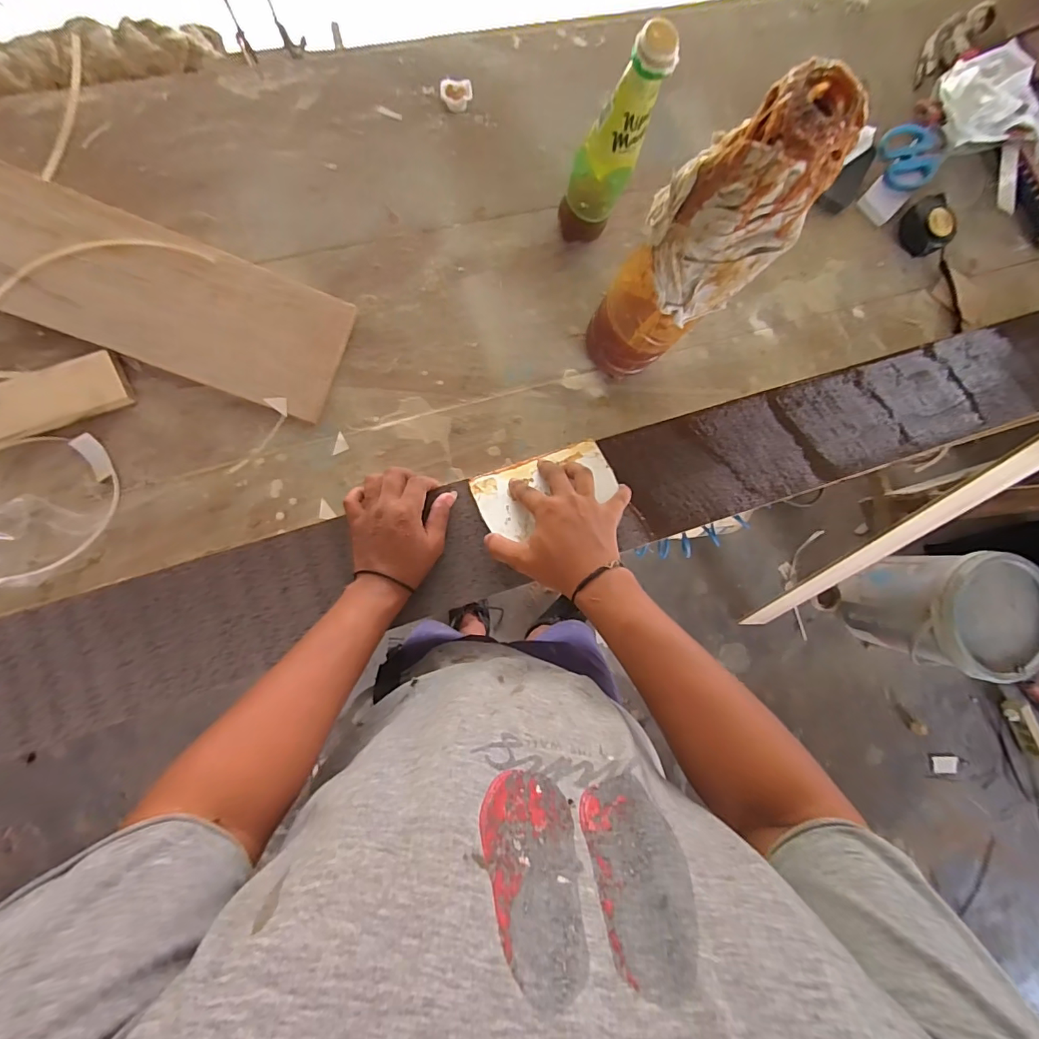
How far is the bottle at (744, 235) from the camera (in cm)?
40.7
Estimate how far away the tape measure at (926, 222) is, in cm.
60.7
